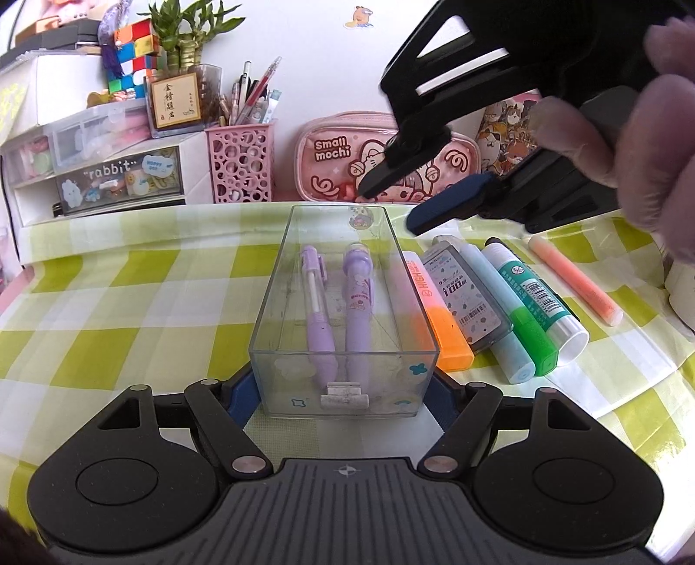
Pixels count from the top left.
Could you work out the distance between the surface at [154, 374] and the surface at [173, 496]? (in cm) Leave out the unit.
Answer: 13.0
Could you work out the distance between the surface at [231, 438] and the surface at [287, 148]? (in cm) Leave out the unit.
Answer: 39.6
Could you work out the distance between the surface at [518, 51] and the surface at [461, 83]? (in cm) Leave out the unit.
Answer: 2.5
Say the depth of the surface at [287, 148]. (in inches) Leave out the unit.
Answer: 15.4
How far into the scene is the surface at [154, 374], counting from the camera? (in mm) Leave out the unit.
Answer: 154
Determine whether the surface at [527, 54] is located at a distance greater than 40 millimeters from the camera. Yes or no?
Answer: yes
